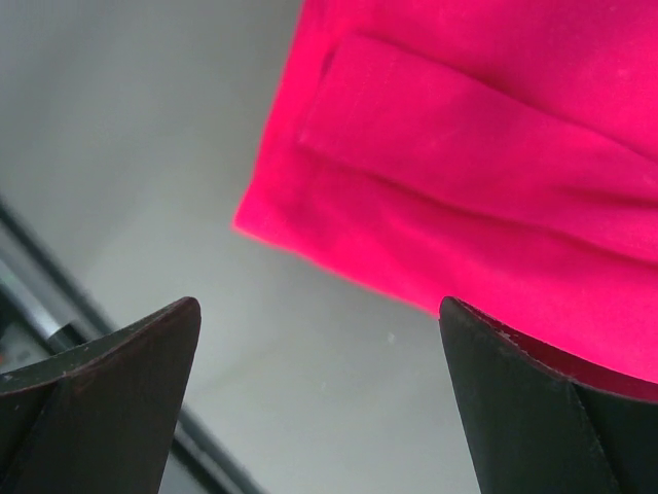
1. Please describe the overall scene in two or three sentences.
A bright pinkish-red piece of fabric lies on a smooth grey surface, extending beyond the upper and right edges of the view. Two dark gripper fingers reach in from the bottom of the frame. A blurred dark edge with a metallic strip is visible at the lower left.
2. Which lies at the greater depth: the crimson-red cloth t-shirt @ (463,154) or point (435,452)?
Point (435,452).
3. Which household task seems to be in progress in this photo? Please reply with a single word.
Folding
4. Point (288,266) vs point (623,172), which is nearer the lens?
Point (623,172).
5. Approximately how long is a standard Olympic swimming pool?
A standard Olympic swimming pool is 50 metres long.
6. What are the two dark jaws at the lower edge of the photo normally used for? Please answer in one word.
Gripping
